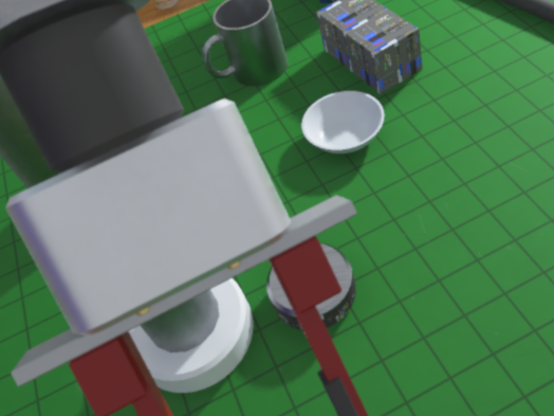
**Question:** What's the camera depth reading for the mug at <248, 43>? A rough figure will do.
**Answer:** 0.83 m

**Question:** Tell me how far into the scene the point at <271, 36> sits, measured from the camera. A rough figure will do.
**Answer:** 0.84 m

**Question:** Is the point at <181, 240> less than 0.09 m away from where the picture was taken? Write 1 for yes and 0 for no.
**Answer:** 0

**Question:** Need to know the nearer one: the point at <273, 69> or the point at <183, 314>.
**Answer:** the point at <183, 314>

**Question:** Of the point at <196, 360> and the point at <441, 60>, which has the smaller depth?
**Answer:** the point at <196, 360>

**Question:** How much distance separates the camera from the point at <278, 2>? A rough figure will do.
**Answer:** 1.00 m

**Question:** Calculate the distance from the point at <183, 314> to the mug at <248, 43>. A rough figure will do.
**Answer:** 0.40 m

